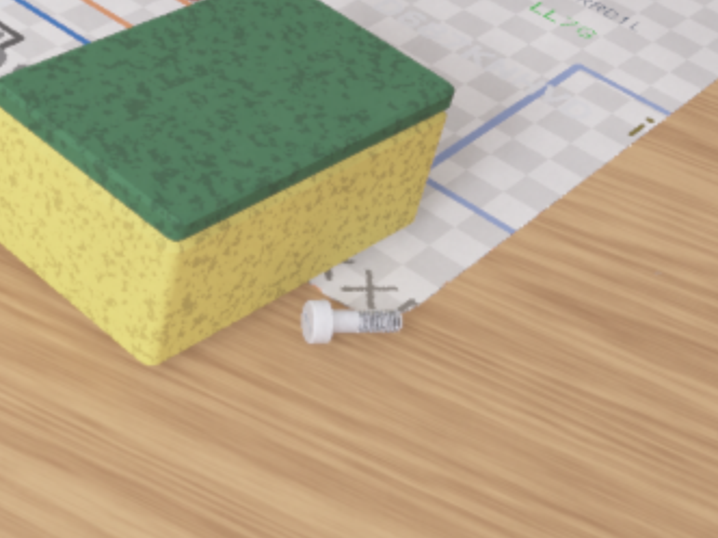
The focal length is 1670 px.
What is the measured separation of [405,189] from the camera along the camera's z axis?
0.388 meters

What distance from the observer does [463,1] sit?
0.494 m

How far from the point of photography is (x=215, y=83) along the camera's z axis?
1.178ft

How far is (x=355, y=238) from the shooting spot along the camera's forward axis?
0.382 meters

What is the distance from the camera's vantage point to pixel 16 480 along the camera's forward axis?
0.314 m

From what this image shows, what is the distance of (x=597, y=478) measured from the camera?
0.353 metres

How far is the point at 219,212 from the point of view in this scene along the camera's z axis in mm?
328

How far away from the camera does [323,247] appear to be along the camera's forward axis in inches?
14.65
